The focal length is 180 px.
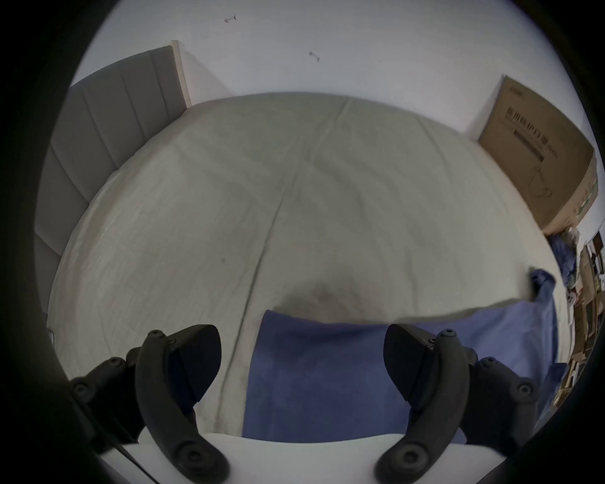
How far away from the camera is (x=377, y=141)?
318 millimetres

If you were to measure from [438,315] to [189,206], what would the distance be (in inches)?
12.80

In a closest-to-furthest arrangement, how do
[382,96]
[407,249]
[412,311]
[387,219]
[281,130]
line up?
[412,311] < [407,249] < [387,219] < [281,130] < [382,96]

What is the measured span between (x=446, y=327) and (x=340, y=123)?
17.30 inches

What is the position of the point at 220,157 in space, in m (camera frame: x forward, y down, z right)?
(0.271, -0.151, -0.146)

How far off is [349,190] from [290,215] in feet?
0.290

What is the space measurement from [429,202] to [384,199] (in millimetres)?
84

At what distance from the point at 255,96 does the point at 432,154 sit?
0.653 m

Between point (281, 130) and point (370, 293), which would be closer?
point (370, 293)

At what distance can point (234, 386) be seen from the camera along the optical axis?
0.108 m

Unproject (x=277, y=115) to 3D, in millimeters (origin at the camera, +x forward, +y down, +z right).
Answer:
(382, -327, -66)

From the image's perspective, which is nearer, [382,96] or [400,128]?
[400,128]

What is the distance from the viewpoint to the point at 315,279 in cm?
16.1

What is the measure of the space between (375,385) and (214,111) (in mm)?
759

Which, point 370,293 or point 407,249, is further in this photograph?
point 407,249

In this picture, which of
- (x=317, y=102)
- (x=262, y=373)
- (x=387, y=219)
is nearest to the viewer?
(x=262, y=373)

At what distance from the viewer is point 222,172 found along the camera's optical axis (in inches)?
9.67

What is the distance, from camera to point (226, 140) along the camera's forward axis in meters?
0.306

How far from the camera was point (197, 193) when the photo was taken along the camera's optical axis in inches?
8.72

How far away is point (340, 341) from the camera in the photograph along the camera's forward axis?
13.0 centimetres

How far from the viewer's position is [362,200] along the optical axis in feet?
0.710

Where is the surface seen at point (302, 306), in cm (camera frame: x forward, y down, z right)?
(14.7, 5.5, 0.0)

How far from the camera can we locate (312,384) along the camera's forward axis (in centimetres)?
11.1
